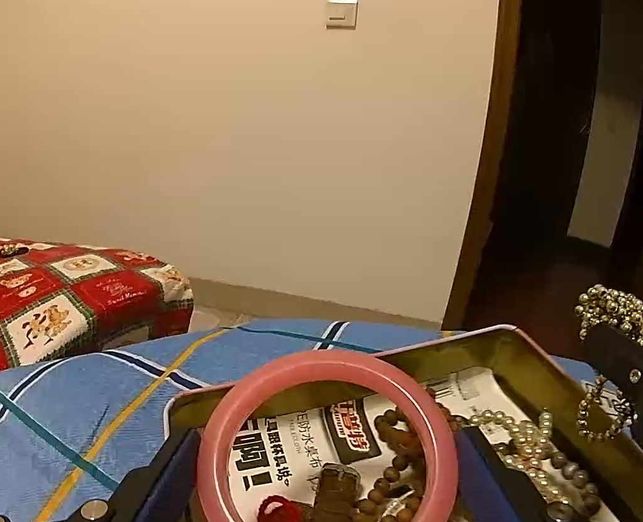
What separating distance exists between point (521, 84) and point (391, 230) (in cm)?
188.7

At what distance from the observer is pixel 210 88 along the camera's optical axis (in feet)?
3.738

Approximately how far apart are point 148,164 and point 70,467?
4.327ft

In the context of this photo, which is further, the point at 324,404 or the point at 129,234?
the point at 129,234

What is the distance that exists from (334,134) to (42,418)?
42.84 inches

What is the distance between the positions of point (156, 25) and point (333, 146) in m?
0.770

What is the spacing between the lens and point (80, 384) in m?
0.199

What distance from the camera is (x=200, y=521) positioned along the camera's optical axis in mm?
137

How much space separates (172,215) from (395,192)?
30.74 inches

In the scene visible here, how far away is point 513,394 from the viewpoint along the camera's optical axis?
0.685 ft

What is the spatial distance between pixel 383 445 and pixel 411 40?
110.5 centimetres

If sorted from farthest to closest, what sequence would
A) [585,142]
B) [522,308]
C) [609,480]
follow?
[585,142] → [522,308] → [609,480]

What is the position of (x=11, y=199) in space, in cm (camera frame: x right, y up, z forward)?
(-152.9, 39.0, 147.3)

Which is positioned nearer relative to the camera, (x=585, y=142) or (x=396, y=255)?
(x=396, y=255)

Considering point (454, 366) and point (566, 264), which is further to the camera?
point (566, 264)

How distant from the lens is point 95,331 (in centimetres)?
31.6

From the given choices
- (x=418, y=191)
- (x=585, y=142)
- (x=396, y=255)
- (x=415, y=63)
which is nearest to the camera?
(x=415, y=63)

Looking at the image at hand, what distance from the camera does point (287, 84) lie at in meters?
1.097

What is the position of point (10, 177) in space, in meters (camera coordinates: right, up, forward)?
(-1.503, 0.493, 1.425)

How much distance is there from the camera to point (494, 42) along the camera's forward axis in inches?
36.01

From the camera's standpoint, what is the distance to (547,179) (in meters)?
2.410

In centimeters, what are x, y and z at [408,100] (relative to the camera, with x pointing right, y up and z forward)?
(24.6, 47.5, 104.8)

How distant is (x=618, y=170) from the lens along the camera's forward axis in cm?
221.9
